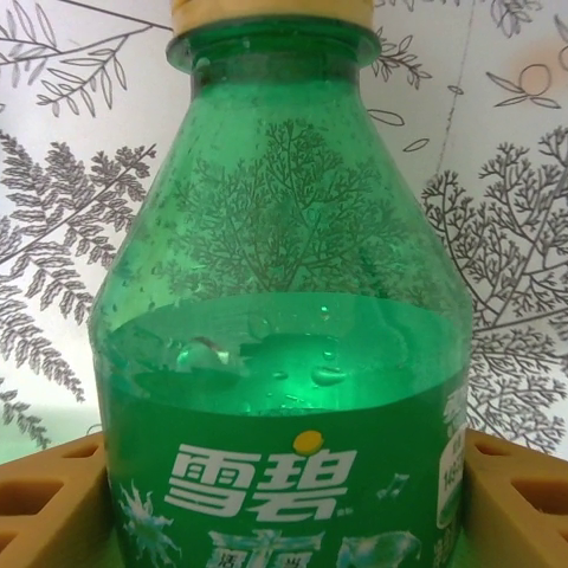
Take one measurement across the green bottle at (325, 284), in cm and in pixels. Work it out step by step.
Real size ≈ 5.5 cm
Edge pixels: (102, 284), (464, 284)
Apparent size = 464 − 102 = 362 px
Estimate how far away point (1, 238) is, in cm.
12.1
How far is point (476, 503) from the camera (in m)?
0.071
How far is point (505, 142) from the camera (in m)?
0.105
